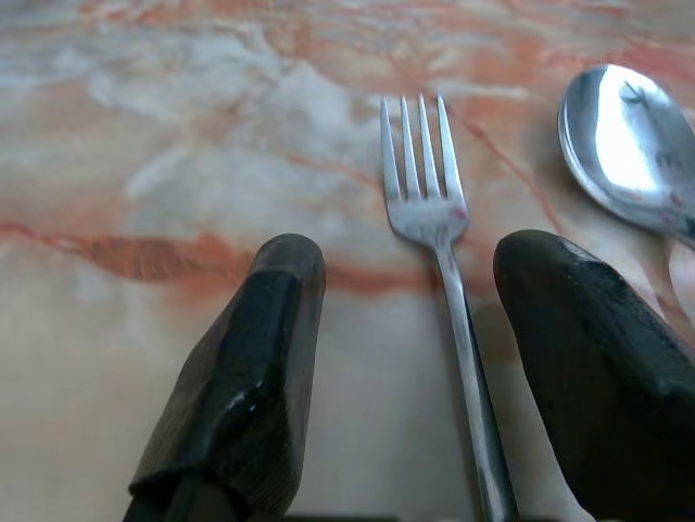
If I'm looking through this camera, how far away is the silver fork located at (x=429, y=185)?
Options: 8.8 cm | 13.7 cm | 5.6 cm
13.7 cm
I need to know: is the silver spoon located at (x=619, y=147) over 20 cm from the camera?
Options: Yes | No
No
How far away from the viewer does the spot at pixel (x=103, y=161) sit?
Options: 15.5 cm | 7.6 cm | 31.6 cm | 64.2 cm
15.5 cm
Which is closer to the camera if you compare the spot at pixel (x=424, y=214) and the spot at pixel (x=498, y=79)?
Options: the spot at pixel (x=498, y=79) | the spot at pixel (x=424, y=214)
the spot at pixel (x=424, y=214)
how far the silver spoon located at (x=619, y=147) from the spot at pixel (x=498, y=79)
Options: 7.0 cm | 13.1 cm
7.0 cm
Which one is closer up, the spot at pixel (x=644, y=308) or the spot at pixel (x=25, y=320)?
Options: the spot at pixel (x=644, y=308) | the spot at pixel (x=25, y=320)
the spot at pixel (x=644, y=308)
